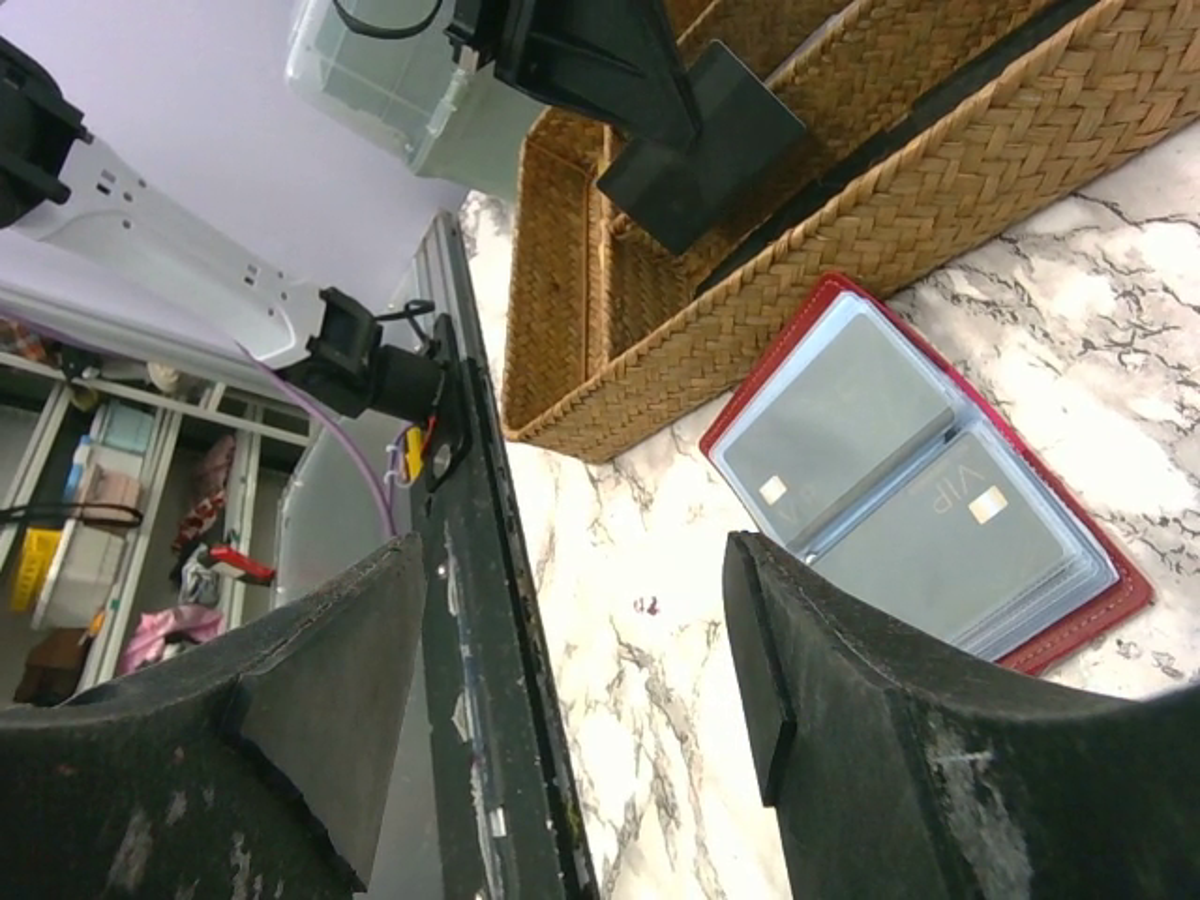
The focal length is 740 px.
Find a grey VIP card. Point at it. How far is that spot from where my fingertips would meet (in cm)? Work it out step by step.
Where the fingertips would meet: pixel (577, 552), depth ≈ 14.9 cm
Grey VIP card: pixel (859, 407), depth ≈ 27.6 cm
Ahead = object depth - fingertip depth = 27.6 - 14.9 = 12.7 cm
Right of the fingertips ≈ 10.1 cm
Down from the fingertips ≈ -3.7 cm
Straight-line distance = sqrt(ahead^2 + right^2 + down^2) = sqrt(12.7^2 + 10.1^2 + (-3.7)^2) = 16.6 cm
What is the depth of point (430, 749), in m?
0.529
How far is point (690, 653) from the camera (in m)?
0.344
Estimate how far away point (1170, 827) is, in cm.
3.9
